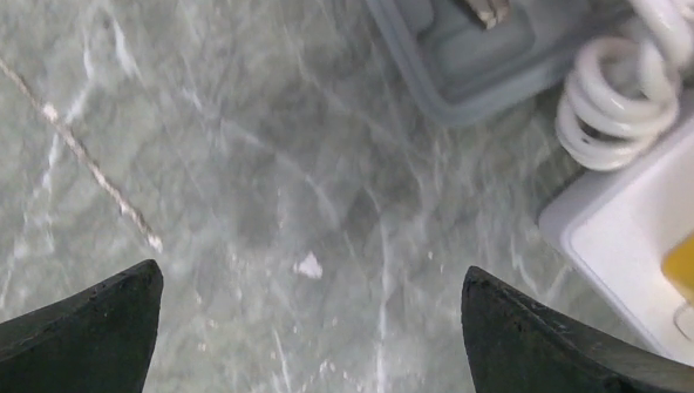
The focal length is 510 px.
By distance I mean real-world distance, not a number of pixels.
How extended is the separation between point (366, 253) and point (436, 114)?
0.224 ft

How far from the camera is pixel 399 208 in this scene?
214 millimetres

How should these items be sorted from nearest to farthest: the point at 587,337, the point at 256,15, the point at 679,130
1. the point at 587,337
2. the point at 679,130
3. the point at 256,15

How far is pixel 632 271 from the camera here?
187 mm

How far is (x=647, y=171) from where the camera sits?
180mm

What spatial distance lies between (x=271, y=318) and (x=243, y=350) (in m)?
0.021

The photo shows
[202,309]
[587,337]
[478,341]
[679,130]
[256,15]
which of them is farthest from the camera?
[202,309]

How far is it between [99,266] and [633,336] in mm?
239

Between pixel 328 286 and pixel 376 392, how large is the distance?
5.6 cm

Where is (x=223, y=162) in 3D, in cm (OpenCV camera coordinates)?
(-5.2, -1.4, 21.1)

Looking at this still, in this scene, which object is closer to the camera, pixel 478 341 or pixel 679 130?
pixel 478 341

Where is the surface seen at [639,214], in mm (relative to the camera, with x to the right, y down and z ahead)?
(104, 6, 183)

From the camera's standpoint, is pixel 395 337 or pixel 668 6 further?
pixel 395 337

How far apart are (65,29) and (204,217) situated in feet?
0.308

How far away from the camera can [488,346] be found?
12.1cm

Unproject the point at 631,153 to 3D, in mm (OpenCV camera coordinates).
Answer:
(97, -15, 175)

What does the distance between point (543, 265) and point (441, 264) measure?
0.142ft

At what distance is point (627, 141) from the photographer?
17.4 centimetres

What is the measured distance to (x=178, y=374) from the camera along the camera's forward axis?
23.0 cm

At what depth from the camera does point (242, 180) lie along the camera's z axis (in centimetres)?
21.2

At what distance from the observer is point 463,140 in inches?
8.19

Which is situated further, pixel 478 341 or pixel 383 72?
pixel 383 72

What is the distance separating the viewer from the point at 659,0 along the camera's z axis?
0.460ft
